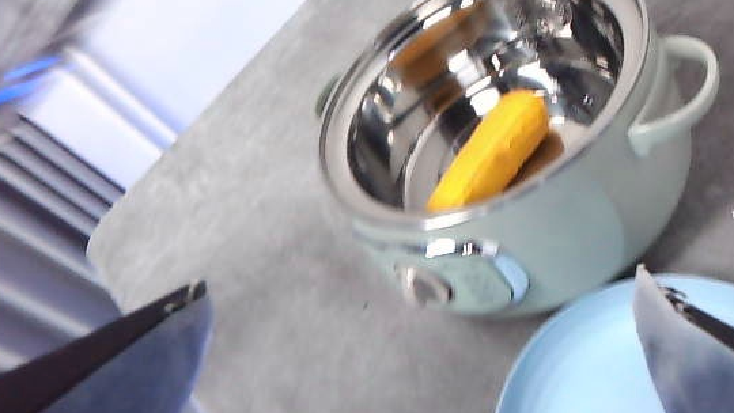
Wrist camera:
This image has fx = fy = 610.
Which of the yellow-orange corn at (495, 146) or the steamer at (594, 223) leaves more empty space between itself and the top of the image?
A: the yellow-orange corn B: the steamer
B: the steamer
Hooking the steamer at (594, 223) and towing it leftward across the picture would take it which way, toward the centre or away from the centre?
A: toward the centre B: away from the centre
A: toward the centre
